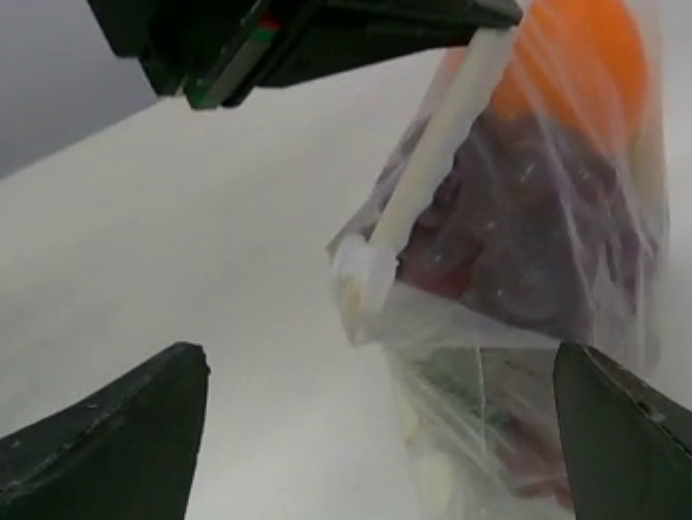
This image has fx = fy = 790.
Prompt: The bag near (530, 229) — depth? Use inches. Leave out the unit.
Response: 9.5

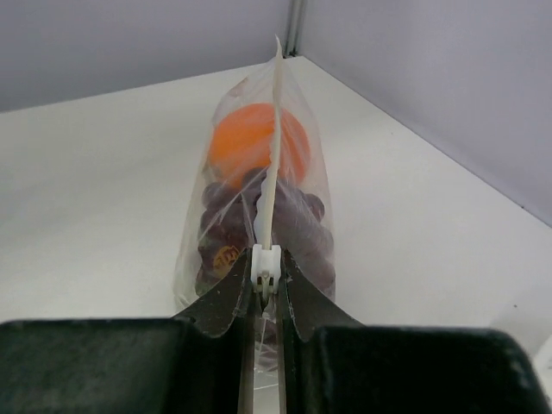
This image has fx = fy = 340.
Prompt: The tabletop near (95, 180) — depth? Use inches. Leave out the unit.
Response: 17.7

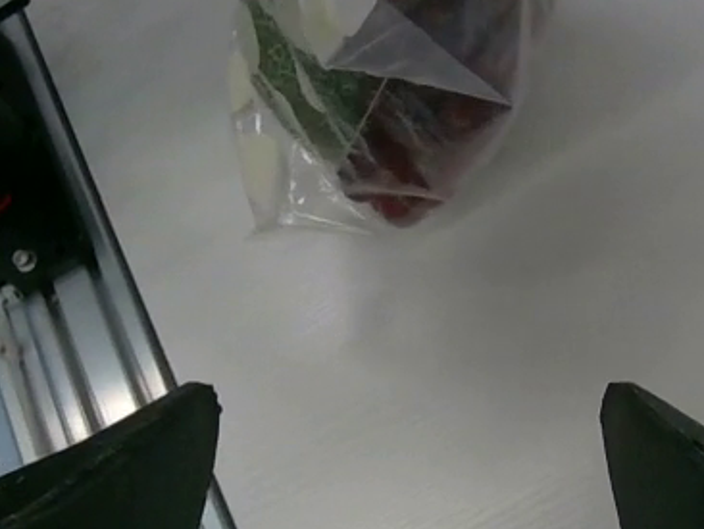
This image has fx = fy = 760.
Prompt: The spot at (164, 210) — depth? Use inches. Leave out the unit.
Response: 18.4

